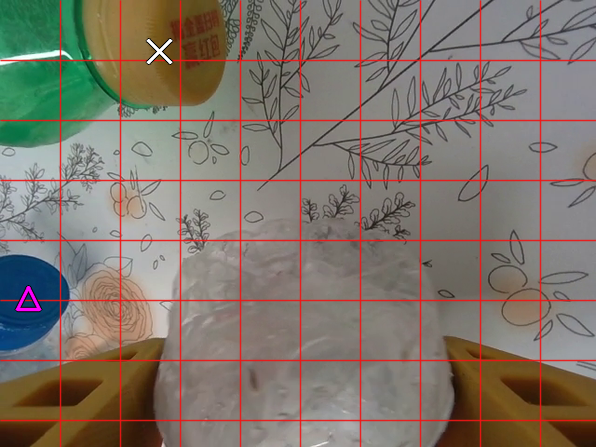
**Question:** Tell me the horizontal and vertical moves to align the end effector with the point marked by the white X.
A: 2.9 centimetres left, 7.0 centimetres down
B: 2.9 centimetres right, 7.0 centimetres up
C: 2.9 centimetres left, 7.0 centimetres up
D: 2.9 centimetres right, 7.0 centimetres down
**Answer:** C

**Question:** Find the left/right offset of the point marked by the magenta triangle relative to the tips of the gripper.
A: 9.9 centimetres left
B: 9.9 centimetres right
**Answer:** A

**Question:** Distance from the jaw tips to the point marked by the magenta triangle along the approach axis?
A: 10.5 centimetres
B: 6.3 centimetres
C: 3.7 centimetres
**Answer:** C

